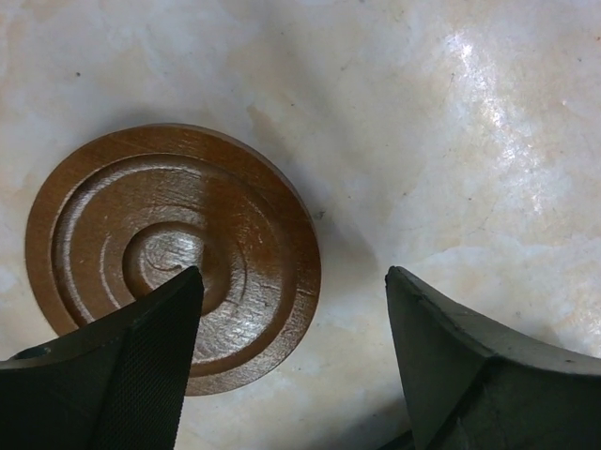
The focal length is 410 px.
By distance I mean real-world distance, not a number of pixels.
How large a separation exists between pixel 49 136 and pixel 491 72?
0.156 meters

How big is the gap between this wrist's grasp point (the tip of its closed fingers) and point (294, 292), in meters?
0.010

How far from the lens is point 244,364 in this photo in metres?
0.167

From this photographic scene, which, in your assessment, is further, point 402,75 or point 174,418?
point 402,75

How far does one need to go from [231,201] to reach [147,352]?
0.066 m

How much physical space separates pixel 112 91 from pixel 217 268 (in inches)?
2.87

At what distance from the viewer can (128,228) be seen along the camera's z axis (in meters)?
0.148

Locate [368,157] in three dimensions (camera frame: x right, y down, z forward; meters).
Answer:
(0.024, -0.024, 0.147)

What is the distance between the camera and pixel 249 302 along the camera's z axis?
15.9 cm

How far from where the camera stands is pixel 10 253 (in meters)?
0.158

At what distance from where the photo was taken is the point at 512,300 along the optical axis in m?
0.166

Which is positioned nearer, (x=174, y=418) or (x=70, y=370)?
(x=70, y=370)

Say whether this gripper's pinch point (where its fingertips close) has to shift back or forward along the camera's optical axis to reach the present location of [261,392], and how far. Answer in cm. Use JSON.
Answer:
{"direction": "forward", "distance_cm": 3.2}

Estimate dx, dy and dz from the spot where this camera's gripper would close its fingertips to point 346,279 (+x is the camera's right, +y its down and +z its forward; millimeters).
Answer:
(21, 3, 13)

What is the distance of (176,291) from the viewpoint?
0.116 m

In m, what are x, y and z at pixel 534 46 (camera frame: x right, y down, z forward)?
(0.078, -0.060, 0.135)

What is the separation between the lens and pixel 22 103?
13.9 centimetres

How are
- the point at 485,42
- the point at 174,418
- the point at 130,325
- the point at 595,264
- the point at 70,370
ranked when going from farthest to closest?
the point at 595,264 → the point at 485,42 → the point at 174,418 → the point at 130,325 → the point at 70,370

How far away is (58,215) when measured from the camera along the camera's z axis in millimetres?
144

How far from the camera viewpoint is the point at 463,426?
81 mm

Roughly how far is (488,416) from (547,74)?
120mm

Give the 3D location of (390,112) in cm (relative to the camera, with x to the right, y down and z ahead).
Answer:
(3.1, -3.9, 14.2)

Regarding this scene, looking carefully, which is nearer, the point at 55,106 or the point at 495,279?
the point at 55,106

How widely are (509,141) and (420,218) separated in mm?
41

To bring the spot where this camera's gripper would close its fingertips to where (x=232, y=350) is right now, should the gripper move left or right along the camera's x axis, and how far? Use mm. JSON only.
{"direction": "left", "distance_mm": 25}

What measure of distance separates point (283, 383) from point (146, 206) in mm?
97

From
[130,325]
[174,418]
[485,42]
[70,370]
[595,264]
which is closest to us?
[70,370]
